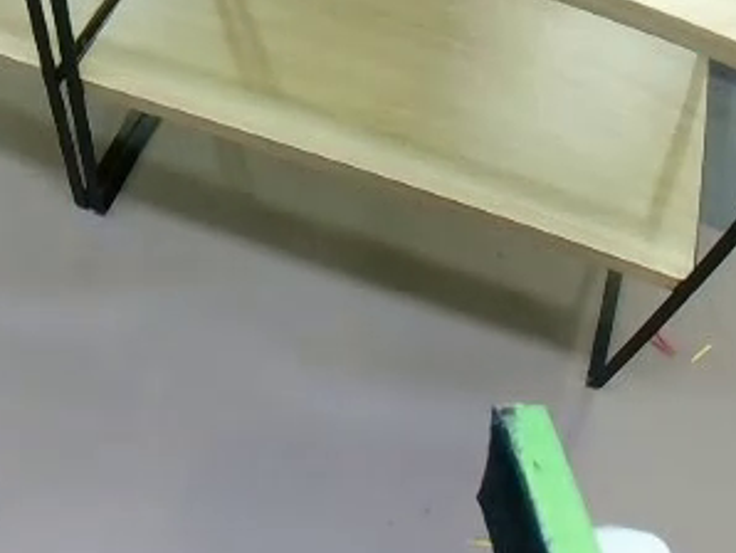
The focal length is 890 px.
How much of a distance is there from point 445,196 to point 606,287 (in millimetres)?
231

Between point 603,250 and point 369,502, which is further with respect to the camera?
point 369,502

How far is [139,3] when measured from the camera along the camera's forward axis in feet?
1.806

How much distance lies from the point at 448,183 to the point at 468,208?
1.8 centimetres

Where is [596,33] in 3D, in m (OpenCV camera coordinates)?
(0.162, -0.163, 0.591)

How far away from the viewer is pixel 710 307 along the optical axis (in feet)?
2.264

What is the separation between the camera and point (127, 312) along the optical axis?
62.2cm

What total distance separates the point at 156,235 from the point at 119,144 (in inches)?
3.49

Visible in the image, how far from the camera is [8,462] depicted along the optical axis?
22.07 inches

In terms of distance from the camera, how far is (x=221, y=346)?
0.622 meters

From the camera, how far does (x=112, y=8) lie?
547 millimetres

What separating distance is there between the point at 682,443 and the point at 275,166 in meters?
0.379

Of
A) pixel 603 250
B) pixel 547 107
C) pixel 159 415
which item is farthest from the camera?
pixel 159 415

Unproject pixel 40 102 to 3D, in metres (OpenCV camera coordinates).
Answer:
(-0.268, -0.142, 0.691)

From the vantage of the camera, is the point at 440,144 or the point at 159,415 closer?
the point at 440,144

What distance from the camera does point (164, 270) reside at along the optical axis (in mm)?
641

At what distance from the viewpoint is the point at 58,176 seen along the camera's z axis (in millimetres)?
662

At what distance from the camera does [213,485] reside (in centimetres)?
57.7

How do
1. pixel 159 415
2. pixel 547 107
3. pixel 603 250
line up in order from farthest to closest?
pixel 159 415, pixel 547 107, pixel 603 250

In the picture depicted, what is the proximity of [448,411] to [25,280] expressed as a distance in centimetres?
31.9

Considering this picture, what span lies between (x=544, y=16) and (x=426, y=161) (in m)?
0.158

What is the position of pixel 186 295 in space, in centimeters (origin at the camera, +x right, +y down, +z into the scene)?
(-13.0, 1.4, 63.5)

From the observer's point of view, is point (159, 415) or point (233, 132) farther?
point (159, 415)
